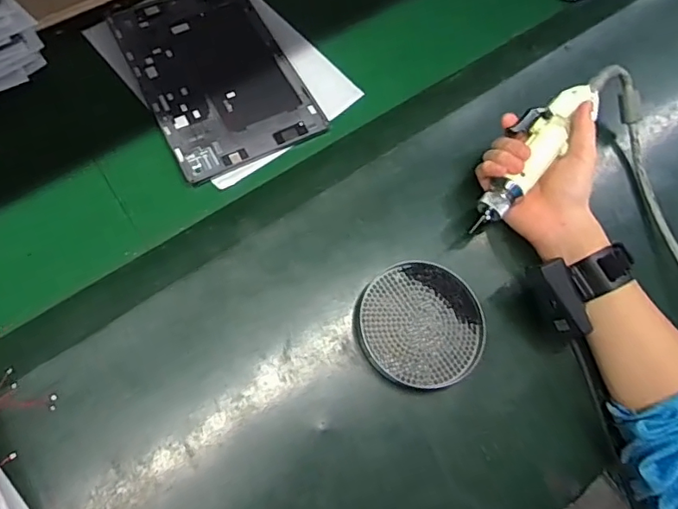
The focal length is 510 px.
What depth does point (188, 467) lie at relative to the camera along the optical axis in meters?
0.421

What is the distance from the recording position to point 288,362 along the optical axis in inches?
18.18

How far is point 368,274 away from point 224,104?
0.245 metres

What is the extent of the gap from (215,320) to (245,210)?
11.6 centimetres

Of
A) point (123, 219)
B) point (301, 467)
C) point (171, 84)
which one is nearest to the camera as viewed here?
point (301, 467)

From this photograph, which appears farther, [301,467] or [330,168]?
[330,168]

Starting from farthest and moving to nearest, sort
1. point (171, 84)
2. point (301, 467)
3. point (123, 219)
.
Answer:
1. point (171, 84)
2. point (123, 219)
3. point (301, 467)

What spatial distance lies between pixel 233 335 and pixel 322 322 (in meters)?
0.083

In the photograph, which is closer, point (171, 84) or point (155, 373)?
point (155, 373)

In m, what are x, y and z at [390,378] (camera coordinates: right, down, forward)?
(0.045, 0.110, 0.471)

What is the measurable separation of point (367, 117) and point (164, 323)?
0.305 metres

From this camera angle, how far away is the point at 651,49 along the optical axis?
66.4 cm

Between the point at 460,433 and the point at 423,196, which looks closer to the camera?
the point at 460,433

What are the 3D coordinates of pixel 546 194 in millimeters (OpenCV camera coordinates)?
(196, -58, 504)

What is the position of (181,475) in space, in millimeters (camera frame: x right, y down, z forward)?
(-129, 180, 418)

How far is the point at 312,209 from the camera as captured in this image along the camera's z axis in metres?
0.515

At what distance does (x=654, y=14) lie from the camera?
0.676 m

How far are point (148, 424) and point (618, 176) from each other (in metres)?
0.548

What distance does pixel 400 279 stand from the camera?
0.498 m

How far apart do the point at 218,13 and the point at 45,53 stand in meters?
0.203

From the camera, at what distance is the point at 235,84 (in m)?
0.560

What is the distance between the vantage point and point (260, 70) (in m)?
0.569

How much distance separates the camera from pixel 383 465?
453 mm
